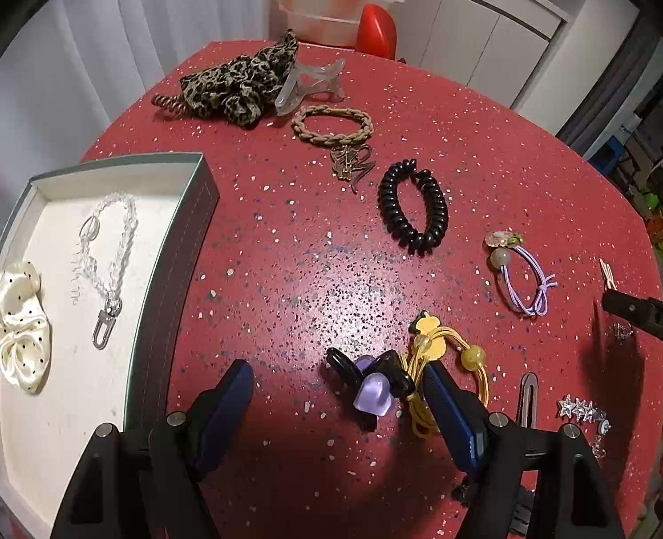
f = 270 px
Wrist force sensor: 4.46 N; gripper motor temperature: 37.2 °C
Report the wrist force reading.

The wrist force sensor reads 4.46 N.

What's the camera depth reading for the spot at (198,287)?

Maybe 13.2 cm.

I'd like to know the distance between the spot at (249,389) and the leopard scrunchie at (240,84).

Roughly 20.2 cm.

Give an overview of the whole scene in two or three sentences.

A round red table with pale speckles holds a scattering of hair accessories, including a leopard-print scrunchie, a braided brown band, a black coiled band and colourful elastic ties. A shallow box on the left contains a cream polka-dot scrunchie and a clear beaded strand with a metal clasp. Dark gripper fingers reach in from the bottom edge, and white cabinets are visible behind the table.

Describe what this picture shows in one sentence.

Hair ties, clips and other small accessories are spread over a speckled red round table, with a shallow box at the left and black gripper fingers at the bottom.

For this image, is the grey tray at (175,270) less than 30 cm away from the camera? True or false?

true

How far is the leopard scrunchie at (240,84) from me, looking through this camera?

Roughly 16.5 cm from the viewpoint.

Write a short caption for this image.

Assorted hair accessories laid out on a speckled red table in front of a robot gripper.

